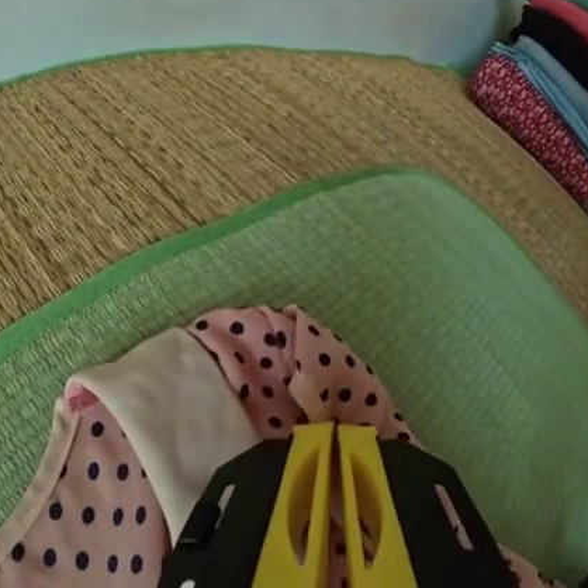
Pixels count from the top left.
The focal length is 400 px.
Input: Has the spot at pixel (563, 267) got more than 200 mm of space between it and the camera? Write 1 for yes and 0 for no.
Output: 1
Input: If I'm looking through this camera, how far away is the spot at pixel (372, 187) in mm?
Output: About 434 mm.
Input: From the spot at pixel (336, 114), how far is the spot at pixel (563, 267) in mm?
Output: About 405 mm.
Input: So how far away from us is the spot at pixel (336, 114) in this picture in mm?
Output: About 542 mm.
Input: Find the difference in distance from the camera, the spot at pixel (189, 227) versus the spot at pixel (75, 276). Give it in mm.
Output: About 60 mm.
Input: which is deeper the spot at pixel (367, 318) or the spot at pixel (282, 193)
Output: The spot at pixel (282, 193).
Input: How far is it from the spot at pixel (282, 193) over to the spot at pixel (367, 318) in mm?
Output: About 144 mm.
